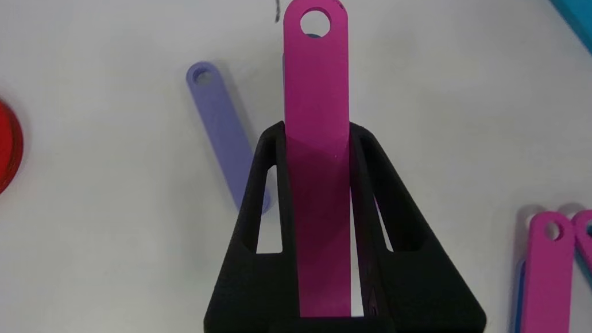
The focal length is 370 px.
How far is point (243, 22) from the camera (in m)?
0.212
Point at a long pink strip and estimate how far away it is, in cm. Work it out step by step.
Pixel: (548, 281)
Edge pixels: (525, 278), (571, 281)
Size in the image = sqrt((571 - 525)**2 + (281 - 278)**2) = 46 px
Physical size ~ 2.1 cm
Depth = focal length * physical size / size in the image = 370 * 2.1 / 46 = 16.9 cm
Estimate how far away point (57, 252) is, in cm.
18.8
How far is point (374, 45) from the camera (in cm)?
20.8
